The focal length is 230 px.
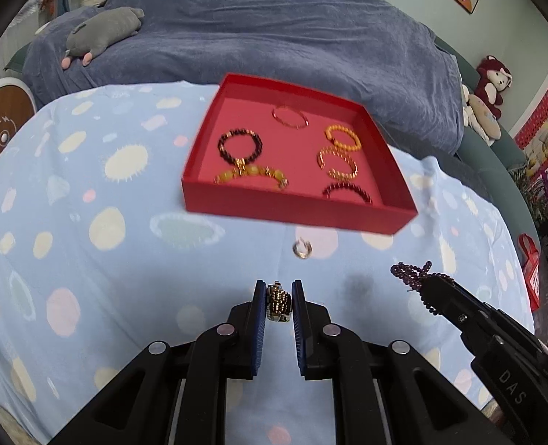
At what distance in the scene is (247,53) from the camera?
0.64m

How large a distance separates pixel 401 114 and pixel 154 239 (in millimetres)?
1031

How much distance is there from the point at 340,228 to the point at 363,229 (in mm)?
28

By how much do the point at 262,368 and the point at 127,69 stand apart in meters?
0.96

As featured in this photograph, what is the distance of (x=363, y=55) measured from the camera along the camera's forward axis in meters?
0.85

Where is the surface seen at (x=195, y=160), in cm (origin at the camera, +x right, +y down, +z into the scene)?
(-7.8, -6.2, 21.1)

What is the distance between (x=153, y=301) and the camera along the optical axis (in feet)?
0.52

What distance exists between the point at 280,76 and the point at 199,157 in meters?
0.65

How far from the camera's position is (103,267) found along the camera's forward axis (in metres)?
0.16

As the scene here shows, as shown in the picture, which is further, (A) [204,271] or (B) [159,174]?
(B) [159,174]

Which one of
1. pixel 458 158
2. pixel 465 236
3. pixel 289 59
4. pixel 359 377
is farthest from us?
pixel 458 158

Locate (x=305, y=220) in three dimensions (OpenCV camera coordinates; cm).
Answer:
(3.1, -0.2, 22.1)

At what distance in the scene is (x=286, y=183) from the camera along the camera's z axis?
25.0cm

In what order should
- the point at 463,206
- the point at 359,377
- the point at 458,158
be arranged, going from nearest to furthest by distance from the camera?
the point at 359,377 → the point at 463,206 → the point at 458,158

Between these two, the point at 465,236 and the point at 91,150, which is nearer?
the point at 91,150

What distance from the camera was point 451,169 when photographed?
42.8cm

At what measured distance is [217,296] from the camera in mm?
173

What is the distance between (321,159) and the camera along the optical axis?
11.29 inches

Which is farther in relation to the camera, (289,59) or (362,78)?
(362,78)

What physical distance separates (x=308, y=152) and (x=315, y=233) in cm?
12.7

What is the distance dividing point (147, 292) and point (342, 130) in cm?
36.2

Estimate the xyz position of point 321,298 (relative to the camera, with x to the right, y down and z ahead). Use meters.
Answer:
(0.043, 0.068, 0.191)

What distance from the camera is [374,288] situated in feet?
0.68
